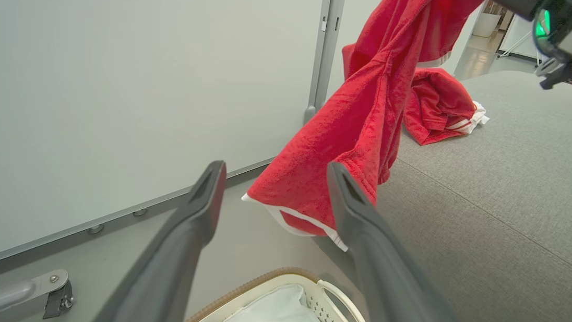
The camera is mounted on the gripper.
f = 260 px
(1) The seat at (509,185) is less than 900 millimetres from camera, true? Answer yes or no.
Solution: yes
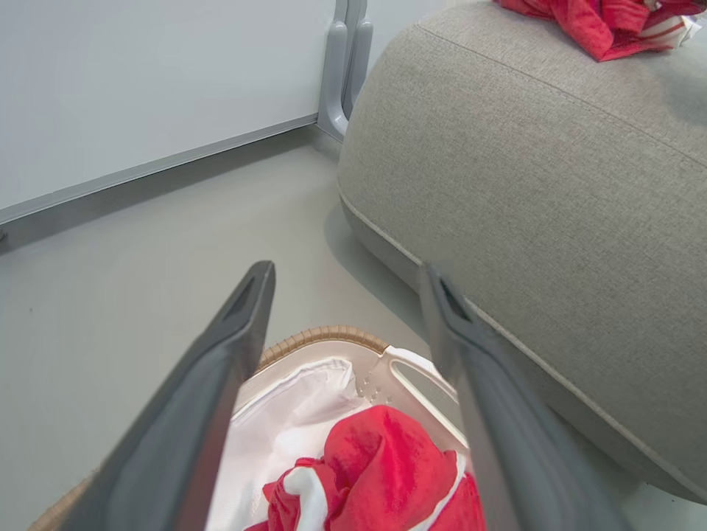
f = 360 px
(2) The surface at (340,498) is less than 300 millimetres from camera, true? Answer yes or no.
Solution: yes
